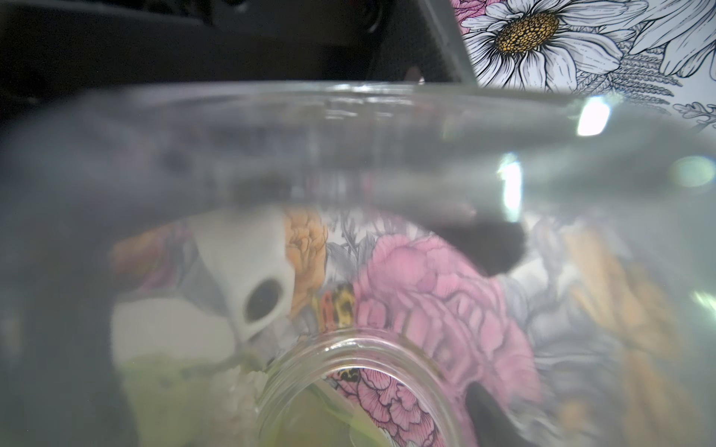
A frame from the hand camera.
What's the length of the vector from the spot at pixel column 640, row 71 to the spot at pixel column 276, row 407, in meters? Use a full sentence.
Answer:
The distance from the spot at pixel column 640, row 71 to the spot at pixel column 276, row 407 is 0.584 m.
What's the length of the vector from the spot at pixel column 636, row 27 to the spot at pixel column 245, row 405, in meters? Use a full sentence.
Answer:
The distance from the spot at pixel column 636, row 27 to the spot at pixel column 245, row 405 is 0.654 m.
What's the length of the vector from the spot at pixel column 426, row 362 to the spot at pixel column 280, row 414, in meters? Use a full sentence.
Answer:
The distance from the spot at pixel column 426, row 362 to the spot at pixel column 280, row 414 is 0.075 m.
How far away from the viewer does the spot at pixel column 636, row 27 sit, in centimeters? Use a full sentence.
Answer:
The estimated depth of the spot at pixel column 636, row 27 from the camera is 37.6 cm.
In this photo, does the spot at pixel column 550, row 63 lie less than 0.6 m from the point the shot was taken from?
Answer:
Yep.
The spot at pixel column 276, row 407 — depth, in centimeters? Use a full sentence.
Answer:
Along the camera's viewing axis, the spot at pixel column 276, row 407 is 8.3 cm out.
